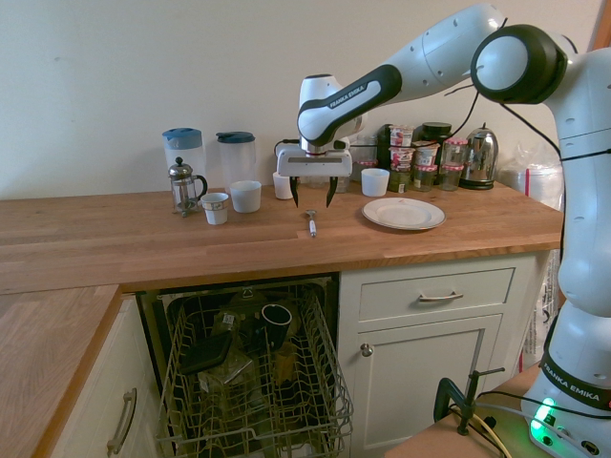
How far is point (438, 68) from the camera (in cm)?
65.3
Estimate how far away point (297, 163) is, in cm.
100.3
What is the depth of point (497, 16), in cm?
60.5
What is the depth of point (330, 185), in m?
1.047
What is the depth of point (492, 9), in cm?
60.7
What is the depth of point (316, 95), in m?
0.891
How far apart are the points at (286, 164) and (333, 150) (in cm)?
12.8
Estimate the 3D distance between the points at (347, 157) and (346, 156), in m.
0.007
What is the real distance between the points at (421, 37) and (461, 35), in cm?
7.9
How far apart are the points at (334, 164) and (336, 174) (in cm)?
2.8
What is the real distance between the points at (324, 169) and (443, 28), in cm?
45.5
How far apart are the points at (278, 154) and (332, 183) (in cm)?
16.8
